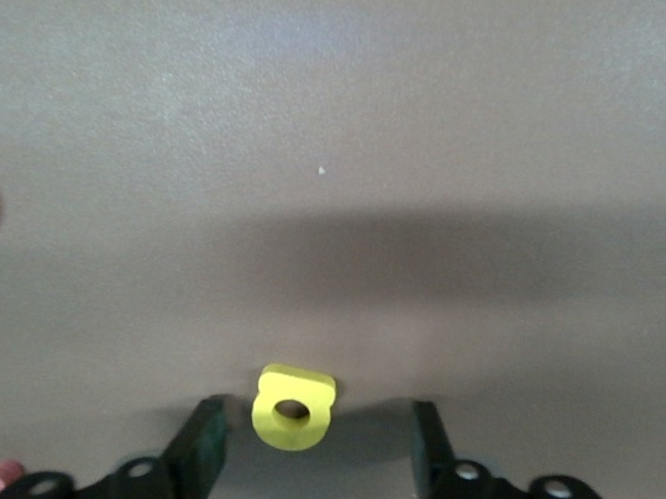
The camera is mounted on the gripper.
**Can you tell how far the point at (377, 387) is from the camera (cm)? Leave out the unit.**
15.6

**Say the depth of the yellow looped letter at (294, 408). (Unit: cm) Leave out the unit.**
15.7

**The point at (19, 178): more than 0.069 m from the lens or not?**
Yes

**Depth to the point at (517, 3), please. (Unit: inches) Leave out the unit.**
5.3

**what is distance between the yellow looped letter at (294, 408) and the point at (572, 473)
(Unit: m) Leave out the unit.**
0.098

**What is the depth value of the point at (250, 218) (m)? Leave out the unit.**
0.148

